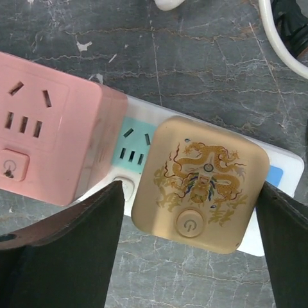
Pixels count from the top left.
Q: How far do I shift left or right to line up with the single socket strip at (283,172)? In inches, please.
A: Right 2.5 in
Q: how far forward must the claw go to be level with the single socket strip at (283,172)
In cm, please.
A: About 2.8 cm
